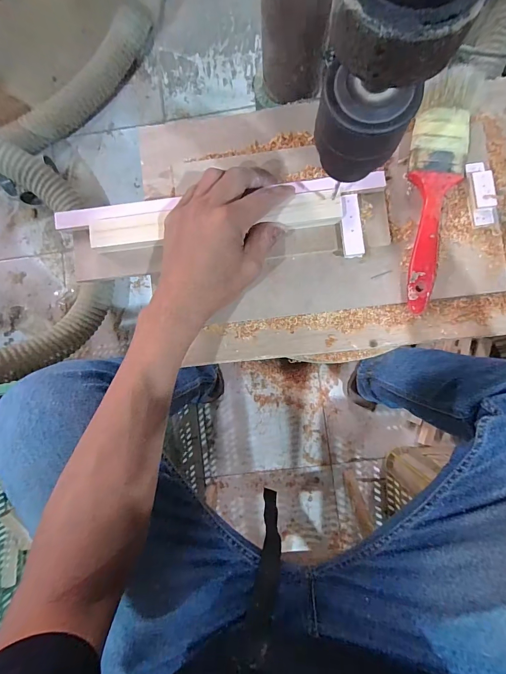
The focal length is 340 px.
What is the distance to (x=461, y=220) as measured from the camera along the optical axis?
12.30 inches

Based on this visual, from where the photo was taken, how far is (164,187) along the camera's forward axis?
1.091 ft

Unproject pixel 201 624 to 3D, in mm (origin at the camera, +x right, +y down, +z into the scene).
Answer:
(-51, 284, 332)

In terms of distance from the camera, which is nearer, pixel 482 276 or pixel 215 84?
pixel 482 276

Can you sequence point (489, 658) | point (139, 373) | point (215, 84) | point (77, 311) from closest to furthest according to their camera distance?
point (139, 373), point (489, 658), point (77, 311), point (215, 84)

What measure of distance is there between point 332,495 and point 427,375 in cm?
42.2

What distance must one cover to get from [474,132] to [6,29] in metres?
1.156

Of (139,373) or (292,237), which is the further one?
(292,237)

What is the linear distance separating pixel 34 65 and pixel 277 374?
1001mm

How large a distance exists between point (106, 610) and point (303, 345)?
26.2cm

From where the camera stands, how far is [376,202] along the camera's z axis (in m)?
0.312

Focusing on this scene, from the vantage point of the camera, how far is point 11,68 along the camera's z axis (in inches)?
34.21

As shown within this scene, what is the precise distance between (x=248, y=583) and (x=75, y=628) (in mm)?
186

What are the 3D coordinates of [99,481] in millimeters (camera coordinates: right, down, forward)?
(-114, 107, 249)

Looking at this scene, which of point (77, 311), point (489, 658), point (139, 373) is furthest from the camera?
point (77, 311)

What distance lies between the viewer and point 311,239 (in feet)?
1.032

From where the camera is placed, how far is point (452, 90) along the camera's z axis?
0.294 meters

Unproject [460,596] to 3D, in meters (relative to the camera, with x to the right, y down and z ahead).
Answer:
(0.186, 0.232, 0.300)

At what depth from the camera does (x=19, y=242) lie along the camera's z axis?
81.7 cm

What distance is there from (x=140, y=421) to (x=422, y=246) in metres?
0.285

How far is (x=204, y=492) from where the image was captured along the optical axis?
0.773m

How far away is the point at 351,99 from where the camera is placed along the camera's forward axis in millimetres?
169

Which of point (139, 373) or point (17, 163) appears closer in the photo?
point (139, 373)
